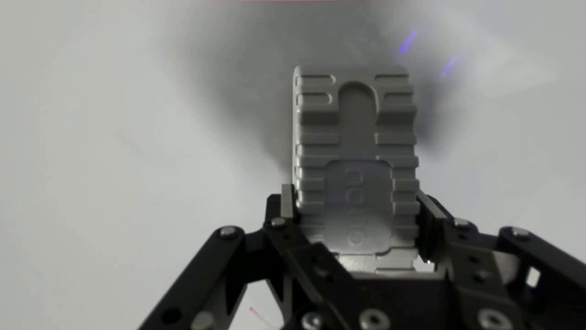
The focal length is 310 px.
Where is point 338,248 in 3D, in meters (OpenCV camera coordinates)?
(0.022, 0.036, 0.136)

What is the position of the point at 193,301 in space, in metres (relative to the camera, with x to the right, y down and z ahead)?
(-0.026, 0.037, 0.085)

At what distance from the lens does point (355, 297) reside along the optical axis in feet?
0.262

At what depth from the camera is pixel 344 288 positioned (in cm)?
8.3

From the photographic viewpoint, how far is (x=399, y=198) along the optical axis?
137 millimetres

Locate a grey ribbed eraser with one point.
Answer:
(357, 133)

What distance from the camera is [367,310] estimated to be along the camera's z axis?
7.6 centimetres

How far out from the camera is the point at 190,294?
0.286 feet

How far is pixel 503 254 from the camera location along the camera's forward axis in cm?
11.2

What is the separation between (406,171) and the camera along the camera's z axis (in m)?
0.137

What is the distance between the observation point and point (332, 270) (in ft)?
0.296
